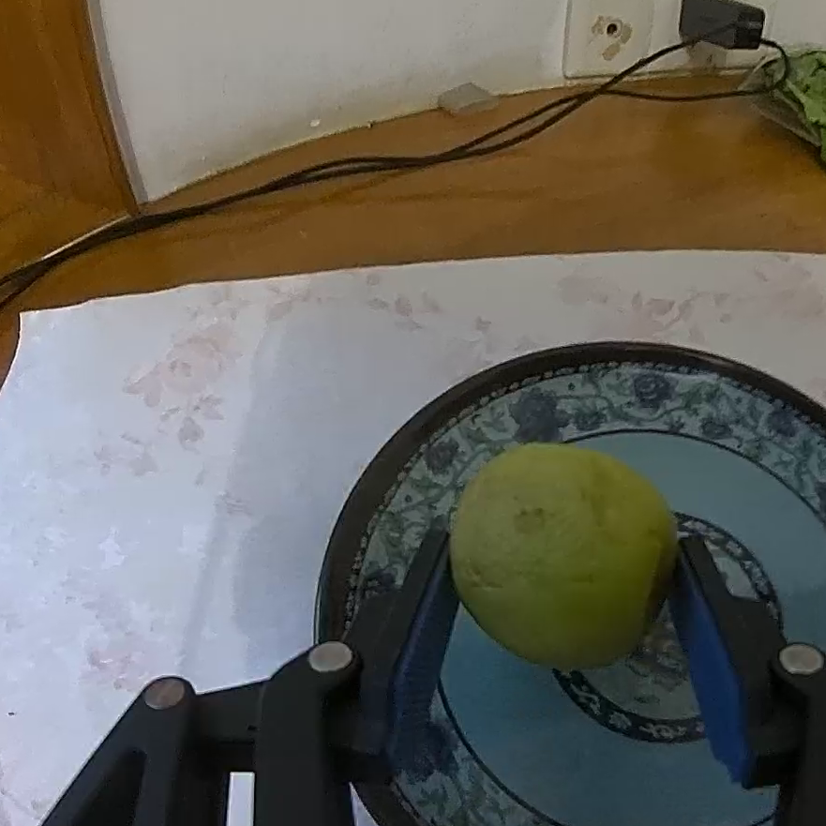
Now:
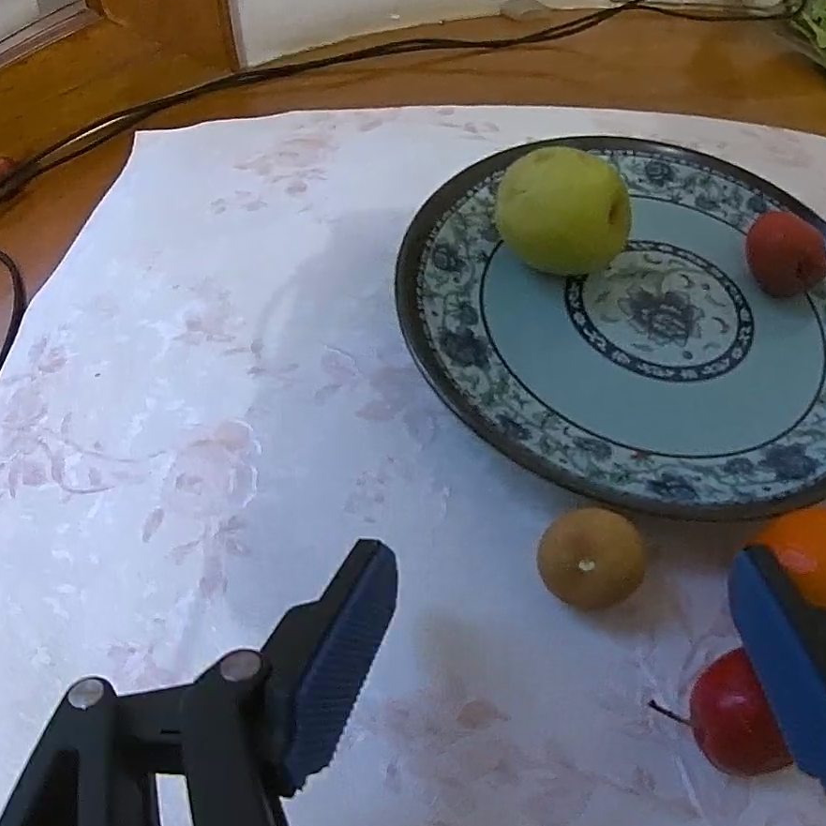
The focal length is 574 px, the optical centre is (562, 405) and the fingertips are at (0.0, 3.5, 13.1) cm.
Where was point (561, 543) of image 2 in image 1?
out of view
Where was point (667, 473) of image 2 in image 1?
out of view
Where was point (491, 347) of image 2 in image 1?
[455, 732]
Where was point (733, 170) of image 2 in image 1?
[750, 377]
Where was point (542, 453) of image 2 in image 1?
out of view
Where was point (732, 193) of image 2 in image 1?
[748, 408]
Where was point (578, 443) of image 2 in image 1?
out of view
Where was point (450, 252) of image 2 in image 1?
[384, 584]
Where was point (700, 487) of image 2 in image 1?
out of view
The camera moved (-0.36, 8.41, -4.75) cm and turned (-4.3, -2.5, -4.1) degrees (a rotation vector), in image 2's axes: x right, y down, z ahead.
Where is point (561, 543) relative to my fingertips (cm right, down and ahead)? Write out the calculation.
Same point in image 1: out of view, so can't triangulate
Depth by eye: about 12.5 cm
Right of the camera = (x - centre x) * depth / focal length = (561 - 562) * 12.5 / 574 = 0.0 cm
Down from the camera = (y - centre y) * depth / focal length = (543 - 405) * 12.5 / 574 = 3.0 cm
From the fingertips = (right, down, depth) - fingertips = (0.0, 3.0, 12.5) - (0.0, 3.5, 13.1) = (0.0, -0.5, -0.6) cm
Between the fingers? yes
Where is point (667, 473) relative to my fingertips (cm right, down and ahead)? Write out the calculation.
Same point in image 1: out of view, so can't triangulate
Depth by eye: about 15.3 cm
Right of the camera = (x - centre x) * depth / focal length = (667 - 562) * 15.3 / 574 = 2.8 cm
Down from the camera = (y - centre y) * depth / focal length = (473 - 405) * 15.3 / 574 = 1.8 cm
From the fingertips = (right, down, depth) - fingertips = (2.8, 1.8, 15.3) - (0.0, 3.5, 13.1) = (2.8, -1.7, 2.2) cm
Between the fingers? no
